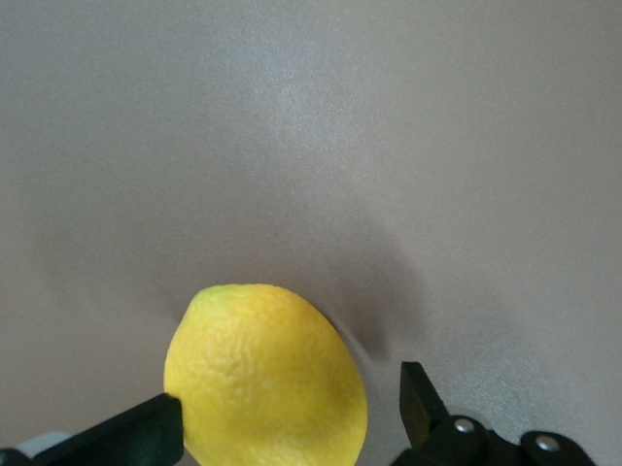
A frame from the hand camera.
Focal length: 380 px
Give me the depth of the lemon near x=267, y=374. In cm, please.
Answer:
It's roughly 12.6 centimetres from the lens.
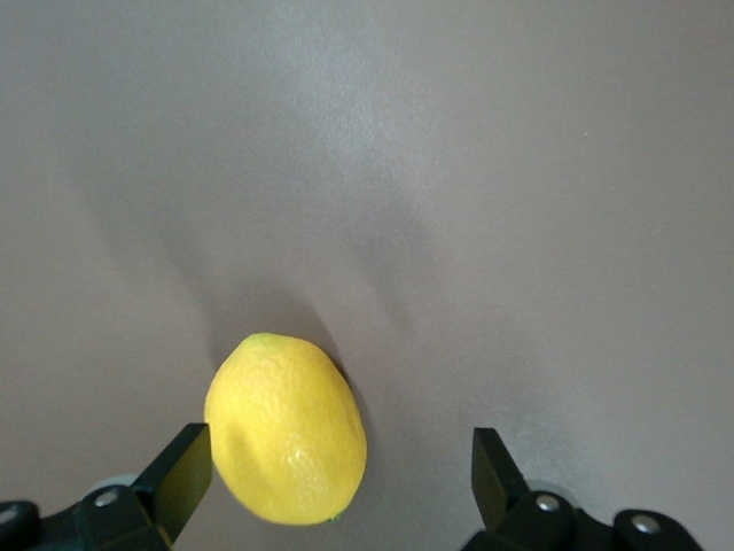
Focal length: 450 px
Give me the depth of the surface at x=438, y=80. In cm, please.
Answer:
It's roughly 21.2 centimetres from the lens.
